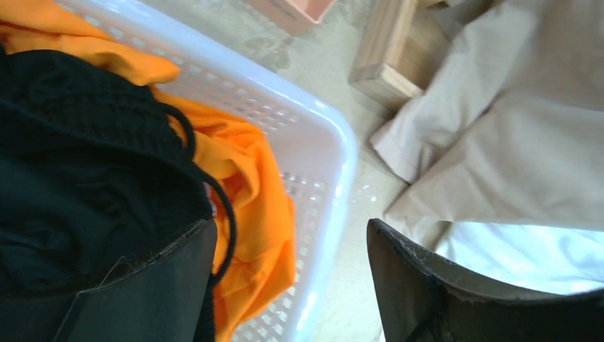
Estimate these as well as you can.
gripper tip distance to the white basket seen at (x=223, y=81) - 10.0 centimetres
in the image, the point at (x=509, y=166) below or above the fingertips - above
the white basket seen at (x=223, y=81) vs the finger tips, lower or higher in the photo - higher
